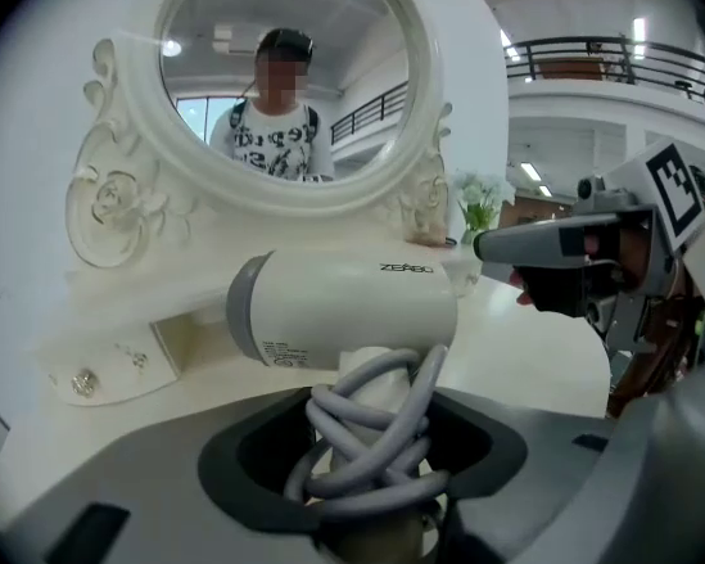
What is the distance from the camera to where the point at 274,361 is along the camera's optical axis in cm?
9.4

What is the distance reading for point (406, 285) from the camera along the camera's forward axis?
8.8 cm

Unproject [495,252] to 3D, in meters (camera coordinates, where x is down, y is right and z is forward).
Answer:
(-0.024, 0.107, 0.124)

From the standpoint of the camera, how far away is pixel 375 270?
9.2cm

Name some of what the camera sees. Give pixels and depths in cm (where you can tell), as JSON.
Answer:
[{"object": "barrel", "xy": [342, 311], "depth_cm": 8.6}, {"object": "cord coils", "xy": [373, 447]}]

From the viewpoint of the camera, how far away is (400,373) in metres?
0.076

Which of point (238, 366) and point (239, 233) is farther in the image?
point (239, 233)

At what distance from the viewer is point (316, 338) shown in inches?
3.45

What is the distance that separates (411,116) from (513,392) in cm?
49.1

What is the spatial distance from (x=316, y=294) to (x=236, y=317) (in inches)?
1.75

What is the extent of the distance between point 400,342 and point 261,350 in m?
0.069

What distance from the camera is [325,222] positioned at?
29.4 cm

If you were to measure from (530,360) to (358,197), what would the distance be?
362 mm

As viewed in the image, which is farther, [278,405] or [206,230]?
[206,230]

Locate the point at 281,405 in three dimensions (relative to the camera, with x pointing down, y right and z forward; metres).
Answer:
(0.049, -0.029, 0.067)

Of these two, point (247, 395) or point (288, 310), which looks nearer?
point (288, 310)

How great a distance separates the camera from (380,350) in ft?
0.282

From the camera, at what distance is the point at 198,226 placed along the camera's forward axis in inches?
8.30
